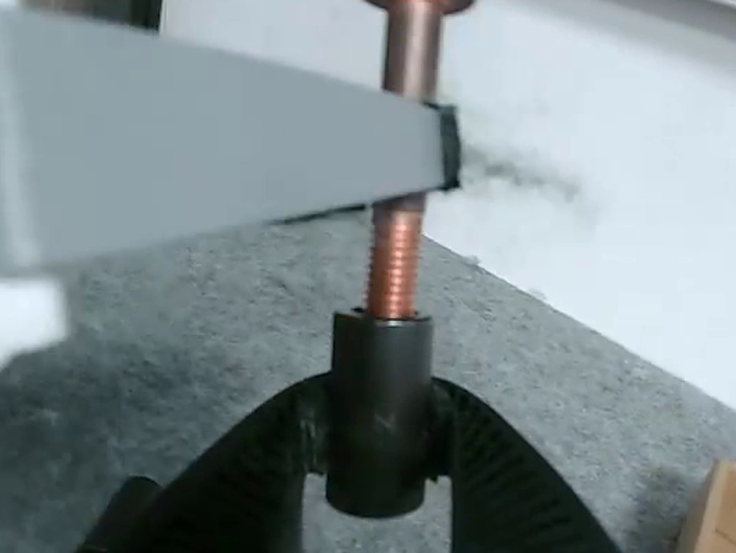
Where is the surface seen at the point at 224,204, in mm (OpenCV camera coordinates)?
(-17, -9, 77)

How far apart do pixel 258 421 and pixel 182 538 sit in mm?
29

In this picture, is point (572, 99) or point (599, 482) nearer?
point (599, 482)

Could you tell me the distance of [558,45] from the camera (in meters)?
0.449

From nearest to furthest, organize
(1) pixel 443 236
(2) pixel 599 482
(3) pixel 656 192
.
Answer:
(2) pixel 599 482, (3) pixel 656 192, (1) pixel 443 236

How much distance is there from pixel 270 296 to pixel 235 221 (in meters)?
0.332

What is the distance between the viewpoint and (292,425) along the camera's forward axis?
11.0 centimetres

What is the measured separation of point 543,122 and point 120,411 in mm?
351

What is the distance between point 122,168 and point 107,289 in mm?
329

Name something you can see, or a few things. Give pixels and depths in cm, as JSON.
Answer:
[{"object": "sleeve", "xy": [383, 355], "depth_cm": 11.3}]

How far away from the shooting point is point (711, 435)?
1.289ft

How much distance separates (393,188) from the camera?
107mm

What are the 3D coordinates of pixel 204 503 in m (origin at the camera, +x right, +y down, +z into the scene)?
(-0.022, 0.031, 0.089)

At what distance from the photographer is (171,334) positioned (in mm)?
350

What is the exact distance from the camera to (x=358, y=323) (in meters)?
0.114

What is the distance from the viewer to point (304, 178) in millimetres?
88

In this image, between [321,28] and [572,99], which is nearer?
[572,99]

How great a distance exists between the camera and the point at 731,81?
1.262ft
